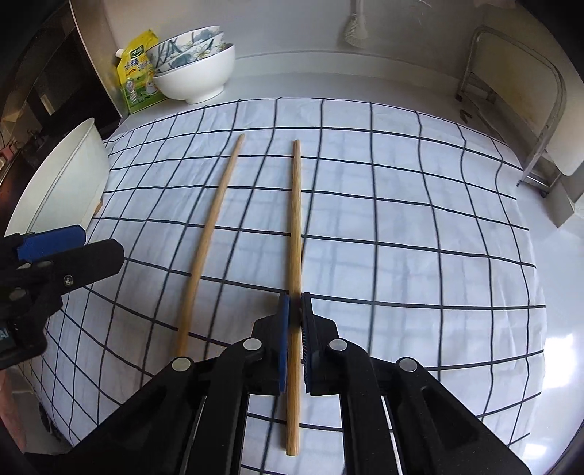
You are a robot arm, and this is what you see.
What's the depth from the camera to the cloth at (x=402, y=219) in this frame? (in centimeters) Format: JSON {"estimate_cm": 14.5}
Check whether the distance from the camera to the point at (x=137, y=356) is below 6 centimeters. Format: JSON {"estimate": false}
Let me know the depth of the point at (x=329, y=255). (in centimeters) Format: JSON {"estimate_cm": 13.9}
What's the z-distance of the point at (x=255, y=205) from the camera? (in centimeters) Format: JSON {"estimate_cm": 16.2}
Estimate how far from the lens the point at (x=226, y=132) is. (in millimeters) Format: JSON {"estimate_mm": 206}
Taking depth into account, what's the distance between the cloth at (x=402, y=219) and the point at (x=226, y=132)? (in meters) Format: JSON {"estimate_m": 0.190}
